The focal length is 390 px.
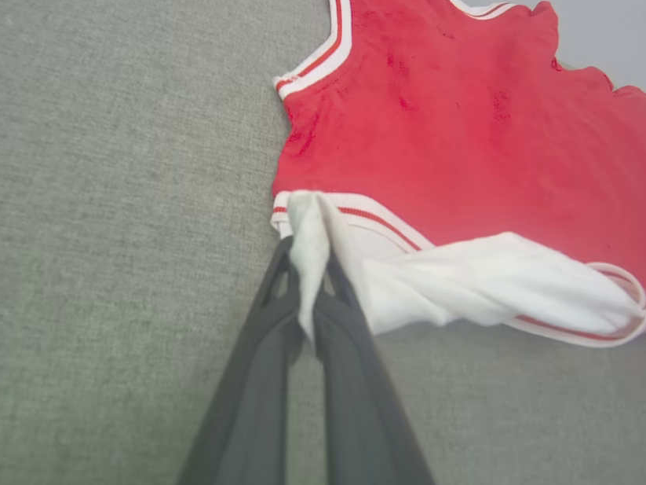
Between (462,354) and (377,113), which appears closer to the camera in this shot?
(462,354)

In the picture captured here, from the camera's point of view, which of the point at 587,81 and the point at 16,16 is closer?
the point at 16,16

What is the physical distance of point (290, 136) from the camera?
18.9 cm

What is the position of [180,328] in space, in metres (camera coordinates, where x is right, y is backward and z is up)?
(-0.049, -0.135, -0.030)

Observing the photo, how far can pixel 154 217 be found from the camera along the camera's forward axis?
0.486 feet

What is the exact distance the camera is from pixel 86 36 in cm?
18.1

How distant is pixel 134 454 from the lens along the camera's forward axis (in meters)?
0.12

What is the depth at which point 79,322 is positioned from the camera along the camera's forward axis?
0.412ft

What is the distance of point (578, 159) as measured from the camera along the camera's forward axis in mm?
268

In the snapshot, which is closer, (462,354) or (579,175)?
(462,354)

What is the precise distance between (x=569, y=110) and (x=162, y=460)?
1.129 ft

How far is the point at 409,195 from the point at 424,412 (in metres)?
0.10

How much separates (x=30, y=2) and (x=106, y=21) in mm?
37

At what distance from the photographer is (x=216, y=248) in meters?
0.15

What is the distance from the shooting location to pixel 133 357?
127 millimetres

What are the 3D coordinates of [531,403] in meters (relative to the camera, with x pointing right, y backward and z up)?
(0.094, -0.178, -0.073)

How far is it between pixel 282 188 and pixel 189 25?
12.2 centimetres
